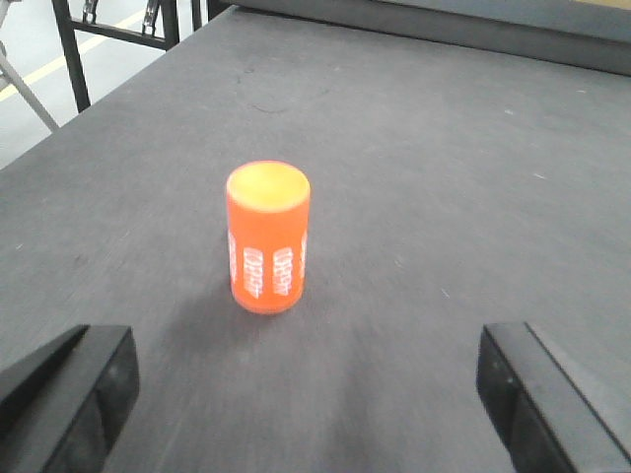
In the actual world, the spot at pixel column 336, row 275 is how far from the upright orange cylinder at pixel column 268, row 237 in centimeters? Return JSON. Answer: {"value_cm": 8.3}
Is the gap between the camera and the upright orange cylinder at pixel column 268, row 237 smaller than 15 cm? Return JSON. Answer: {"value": false}
Give the depth of the spot at pixel column 265, row 453 relative to the camera. Use centimeters. Return JSON. Answer: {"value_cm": 23.3}
Which one is deeper in the image, the spot at pixel column 443, row 164 or the spot at pixel column 310, row 405? Return JSON. Answer: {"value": "spot at pixel column 443, row 164"}
Report the depth value at the spot at pixel column 568, row 412. Use centimeters. Return JSON. Answer: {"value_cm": 8.2}
Which of the two, the spot at pixel column 458, row 189 or the spot at pixel column 564, row 92, is further from the camera? Return JSON. Answer: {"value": "spot at pixel column 564, row 92"}
